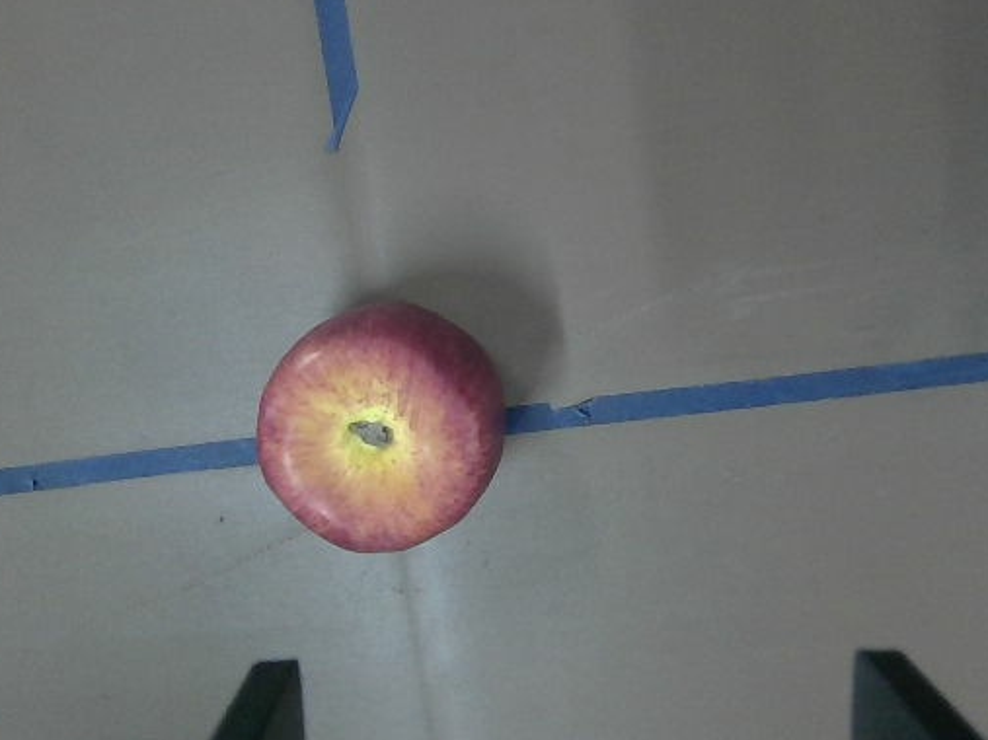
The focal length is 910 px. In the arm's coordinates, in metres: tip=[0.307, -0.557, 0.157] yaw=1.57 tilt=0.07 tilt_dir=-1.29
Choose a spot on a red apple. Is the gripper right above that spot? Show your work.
Red apple: pixel (380, 409)
Where the gripper would land: (572, 456)
Gap right in the image ≈ -0.053 m
Gap up in the image ≈ 0.029 m
Image right, in the arm's axes = (cos(yaw), sin(yaw)) = (cos(1.57), sin(1.57)) = (0.001, 1.000)
Image up, in the arm's axes = (-sin(yaw), cos(yaw)) = (-1.000, 0.001)
Move = gap right × image right + gap up × image up = -0.053 × (0.001, 1.000) + 0.029 × (-1.000, 0.001) = (-0.029, -0.053) m
Target = tip + move = (0.307, -0.557) + (-0.029, -0.053) = (0.278, -0.610) m
Length of the move = √((-0.029)² + (-0.053)²) = 0.060 m
Lined up (within 0.02 m)? 0.060 ≥ 0.02, so no
